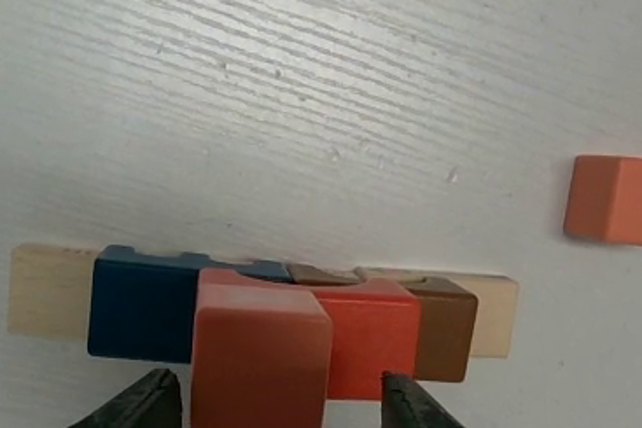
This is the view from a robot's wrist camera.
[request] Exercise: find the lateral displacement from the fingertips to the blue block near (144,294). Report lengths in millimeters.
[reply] Should be 42 mm left.
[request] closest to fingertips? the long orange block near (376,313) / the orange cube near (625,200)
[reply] It's the long orange block that's closer.
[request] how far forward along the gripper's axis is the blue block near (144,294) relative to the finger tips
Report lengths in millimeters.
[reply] Around 50 mm forward.
